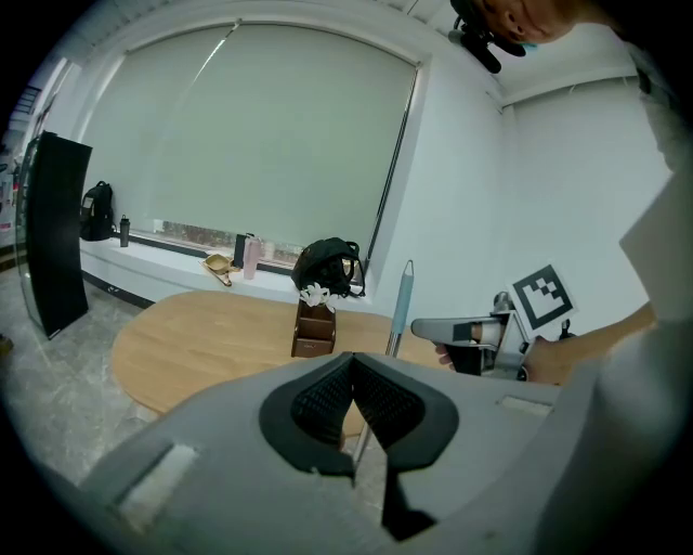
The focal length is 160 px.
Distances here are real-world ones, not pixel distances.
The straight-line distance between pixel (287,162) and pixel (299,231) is 0.460 meters.
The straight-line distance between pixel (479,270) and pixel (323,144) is 1.595 meters.
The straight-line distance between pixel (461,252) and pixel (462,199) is 0.399 meters.
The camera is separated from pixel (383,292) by 1.043 meters.
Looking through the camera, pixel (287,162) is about 0.883 meters away.
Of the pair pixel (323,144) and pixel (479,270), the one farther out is pixel (479,270).
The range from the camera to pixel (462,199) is 1.021 meters.
